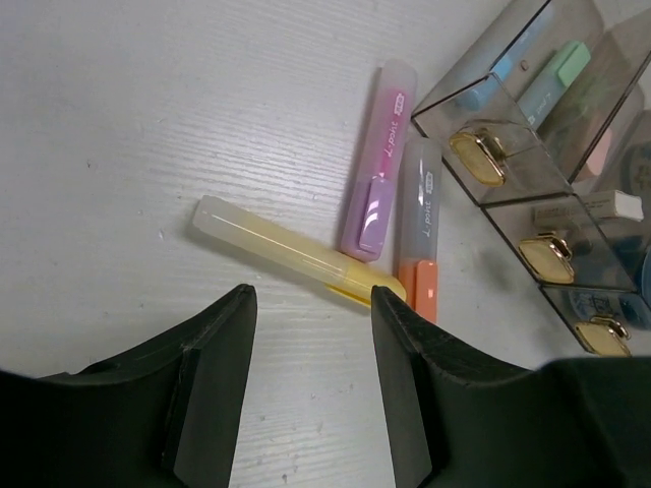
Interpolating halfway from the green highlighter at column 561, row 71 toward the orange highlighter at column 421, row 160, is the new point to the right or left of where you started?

Left

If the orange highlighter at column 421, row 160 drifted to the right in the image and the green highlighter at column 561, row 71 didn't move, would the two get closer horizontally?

Yes

